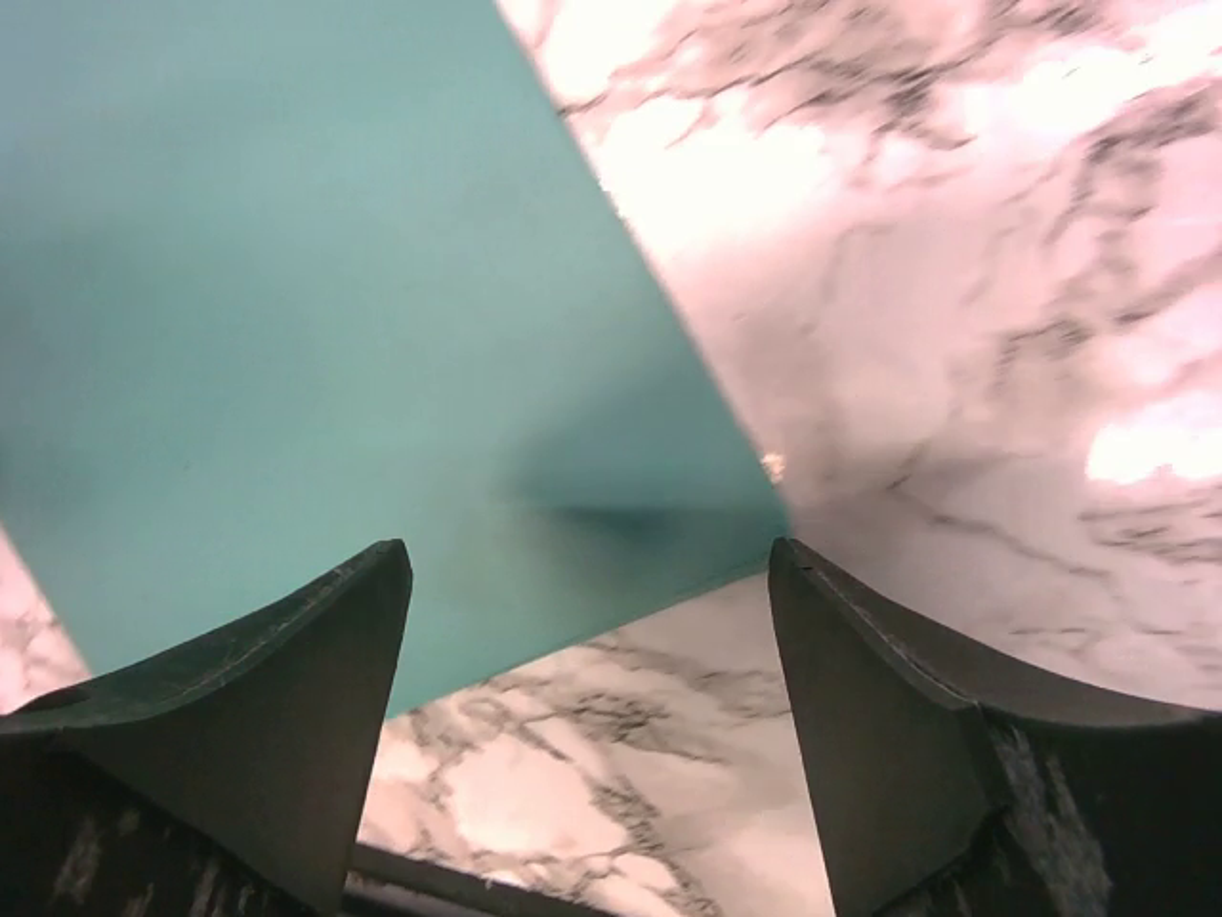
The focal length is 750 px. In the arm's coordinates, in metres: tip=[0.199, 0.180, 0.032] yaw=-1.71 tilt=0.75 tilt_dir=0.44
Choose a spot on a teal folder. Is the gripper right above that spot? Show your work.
Teal folder: pixel (333, 304)
Spot straight below the gripper: (629, 529)
Gap right in the image ≈ -0.079 m
Gap up in the image ≈ 0.048 m
Image right, in the arm's axes = (cos(yaw), sin(yaw)) = (cos(-1.71), sin(-1.71)) = (-0.139, -0.990)
Image up, in the arm's axes = (-sin(yaw), cos(yaw)) = (0.990, -0.139)
Move = gap right × image right + gap up × image up = -0.079 × (-0.139, -0.990) + 0.048 × (0.990, -0.139) = (0.059, 0.072) m
New position = tip + move = (0.199, 0.180) + (0.059, 0.072) = (0.258, 0.252) m
Distance to move = √(0.059² + 0.072²) = 0.093 m
Lined up (within 0.02 m)? 0.093 ≥ 0.02, so no
